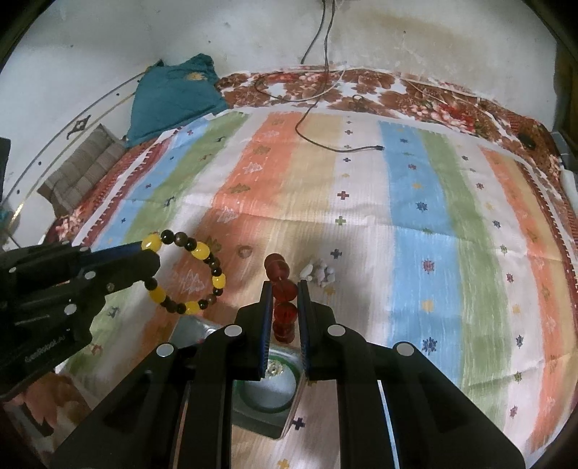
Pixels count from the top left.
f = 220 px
Any idea how far the point at column 176, row 73 is from the point at column 450, row 174 in metres?
Answer: approx. 1.135m
Which one is deeper in the image, the point at column 450, row 174 or the point at column 176, row 73?
Answer: the point at column 176, row 73
Is the point at column 296, row 417 nearer the camera than the point at column 458, row 270 is? True or false?
Answer: true
Which is at less depth: the point at column 164, row 214 or the point at column 439, row 237?
Answer: the point at column 439, row 237
What is the Euclidean distance between the point at column 458, row 270 and the point at column 296, row 417 in metres?
Answer: approx. 0.299m
Work out how far the point at column 164, row 214 is from the point at column 439, row 237. Answer in metres.
Answer: approx. 0.497m
